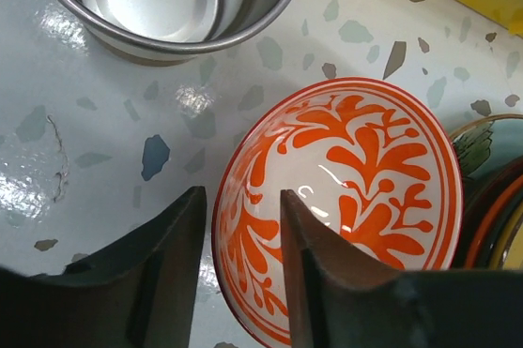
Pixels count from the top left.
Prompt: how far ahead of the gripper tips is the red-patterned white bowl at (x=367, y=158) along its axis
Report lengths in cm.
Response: About 3.5 cm.

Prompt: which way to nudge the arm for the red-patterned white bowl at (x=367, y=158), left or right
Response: Right.

